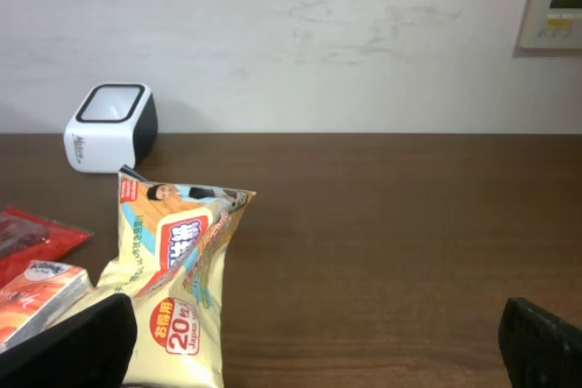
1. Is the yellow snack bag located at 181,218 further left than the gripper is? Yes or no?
Yes
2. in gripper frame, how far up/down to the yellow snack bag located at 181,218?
10.2 centimetres down
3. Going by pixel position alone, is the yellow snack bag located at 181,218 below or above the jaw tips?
Above
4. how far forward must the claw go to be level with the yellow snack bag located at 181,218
21.7 centimetres
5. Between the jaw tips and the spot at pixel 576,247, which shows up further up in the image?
The spot at pixel 576,247
